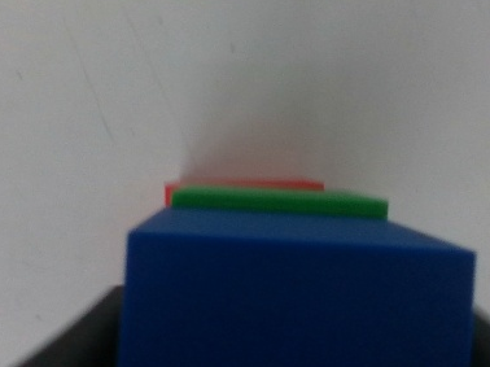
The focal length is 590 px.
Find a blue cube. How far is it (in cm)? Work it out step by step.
Position in the image: (296, 310)
Edge pixels: (123, 311), (471, 311)
Apparent size = 471 - 123 = 348 px
Actual size ≈ 5.9 cm
Distance from the camera = focal length · actual size / apparent size = 590 · 5.9 / 348 = 10.0 cm
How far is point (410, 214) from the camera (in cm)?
24.2
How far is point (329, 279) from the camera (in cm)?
10.0
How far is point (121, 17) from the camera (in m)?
0.233
